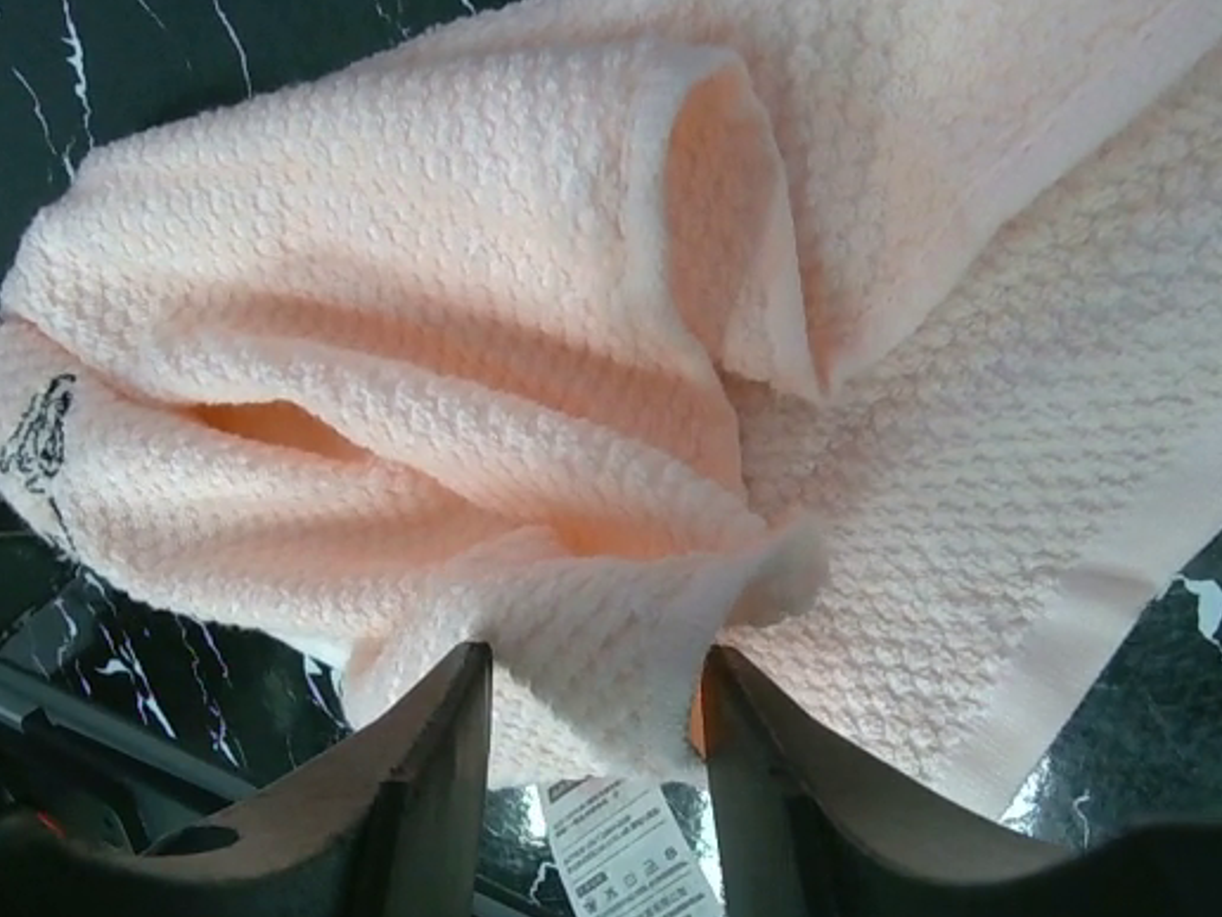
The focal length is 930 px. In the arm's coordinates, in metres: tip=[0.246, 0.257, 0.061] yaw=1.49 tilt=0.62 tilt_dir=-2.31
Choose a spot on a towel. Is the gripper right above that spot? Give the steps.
Towel: pixel (830, 321)
Going straight down, the gripper lands at: (595, 666)
Offset right in the image ≈ 0.020 m
Offset up in the image ≈ 0.049 m
Image right, in the arm's axes = (cos(yaw), sin(yaw)) = (cos(1.49), sin(1.49)) = (0.081, 0.997)
Image up, in the arm's axes = (-sin(yaw), cos(yaw)) = (-0.997, 0.081)
Move = offset right * image right + offset up * image up = 0.020 * (0.081, 0.997) + 0.049 * (-0.997, 0.081) = (-0.047, 0.024) m
Target = tip + move = (0.246, 0.257) + (-0.047, 0.024) = (0.199, 0.281) m
Distance to move = sqrt((-0.047)^2 + 0.024^2) = 0.053 m
Lined up (within 0.02 m)? 0.053 >= 0.02, so no
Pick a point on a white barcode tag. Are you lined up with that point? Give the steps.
White barcode tag: pixel (635, 885)
Going straight down, the gripper lands at: (595, 666)
Offset right in the image ≈ -0.021 m (measured parallel to the ground, though from here the point appears right of the landing spot)
Offset up in the image ≈ -0.116 m
Image right, in the arm's axes = (cos(yaw), sin(yaw)) = (cos(1.49), sin(1.49)) = (0.081, 0.997)
Image up, in the arm's axes = (-sin(yaw), cos(yaw)) = (-0.997, 0.081)
Move = offset right * image right + offset up * image up = -0.021 * (0.081, 0.997) + (-0.116) * (-0.997, 0.081) = (0.114, -0.030) m
Target = tip + move = (0.246, 0.257) + (0.114, -0.030) = (0.360, 0.227) m
Distance to move = sqrt(0.114^2 + (-0.030)^2) = 0.118 m
Lined up (within 0.02 m)? 0.118 >= 0.02, so no
